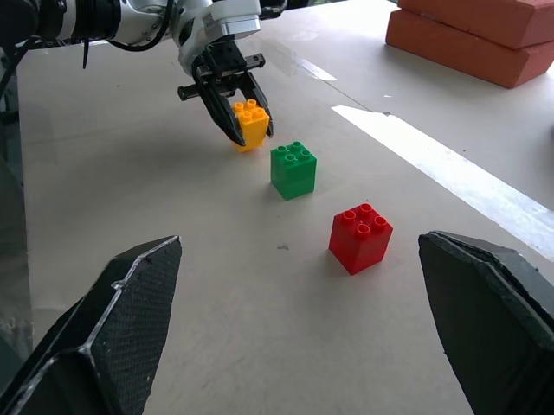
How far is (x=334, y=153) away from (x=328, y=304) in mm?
183

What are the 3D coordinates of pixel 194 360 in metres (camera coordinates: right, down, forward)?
(-0.046, 0.090, 0.199)

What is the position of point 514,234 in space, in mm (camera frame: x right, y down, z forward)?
(196, 22, 273)

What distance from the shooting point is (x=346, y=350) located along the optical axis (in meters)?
0.204

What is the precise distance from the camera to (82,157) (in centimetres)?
34.8

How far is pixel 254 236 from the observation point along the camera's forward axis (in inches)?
10.85

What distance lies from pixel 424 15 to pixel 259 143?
0.371 meters

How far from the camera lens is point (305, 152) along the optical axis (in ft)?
0.977

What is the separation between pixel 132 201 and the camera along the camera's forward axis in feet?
0.984

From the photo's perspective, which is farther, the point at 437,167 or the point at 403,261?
the point at 437,167

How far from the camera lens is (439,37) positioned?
0.518 meters

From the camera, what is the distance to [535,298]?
62mm

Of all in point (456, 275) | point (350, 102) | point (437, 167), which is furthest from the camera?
point (350, 102)

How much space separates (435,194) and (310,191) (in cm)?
11.5

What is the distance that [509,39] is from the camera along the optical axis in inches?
17.19

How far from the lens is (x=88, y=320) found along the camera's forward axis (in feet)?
0.198

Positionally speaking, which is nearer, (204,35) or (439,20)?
(204,35)

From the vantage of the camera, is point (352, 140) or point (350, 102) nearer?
point (352, 140)

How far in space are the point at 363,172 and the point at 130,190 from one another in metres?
0.222

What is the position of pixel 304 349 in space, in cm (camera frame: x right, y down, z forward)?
(1.9, 8.6, 20.5)

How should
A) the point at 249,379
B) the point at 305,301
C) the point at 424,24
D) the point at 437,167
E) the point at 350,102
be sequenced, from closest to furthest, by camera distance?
the point at 249,379, the point at 305,301, the point at 437,167, the point at 350,102, the point at 424,24

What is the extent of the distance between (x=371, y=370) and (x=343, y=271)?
0.073 m

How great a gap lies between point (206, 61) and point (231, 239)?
18.3 cm
